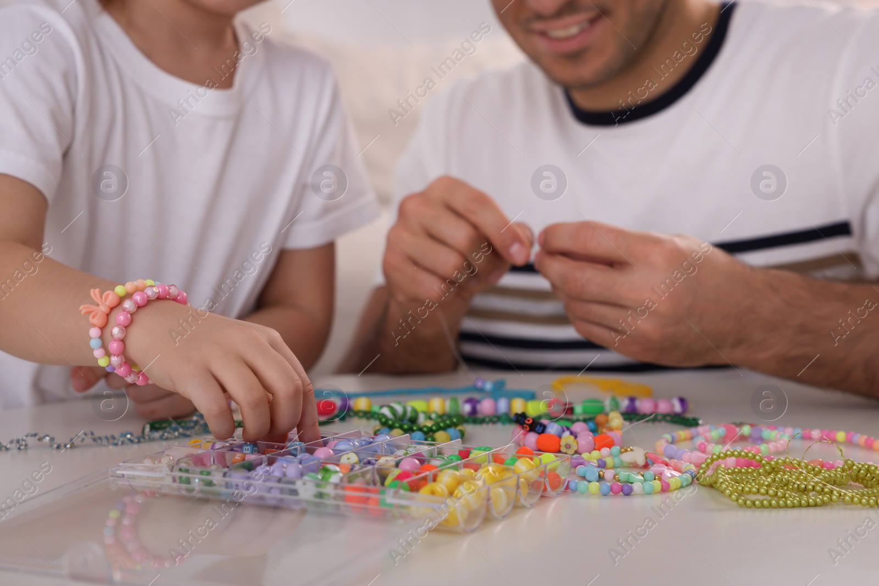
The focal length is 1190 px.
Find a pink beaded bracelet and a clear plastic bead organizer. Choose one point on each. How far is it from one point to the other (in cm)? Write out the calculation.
Pink beaded bracelet: at (123, 322), depth: about 66.1 cm
Clear plastic bead organizer: at (356, 477), depth: about 60.2 cm
Offset in the image plane: about 15.4 cm
Depth offset = 66.1 - 60.2 = 5.9 cm
Straight-line distance = sqrt(offset in the image plane^2 + depth offset^2) = sqrt(15.4^2 + 5.9^2) = 16.5 cm
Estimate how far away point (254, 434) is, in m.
0.644
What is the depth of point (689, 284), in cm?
86.2
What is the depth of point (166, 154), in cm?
97.0
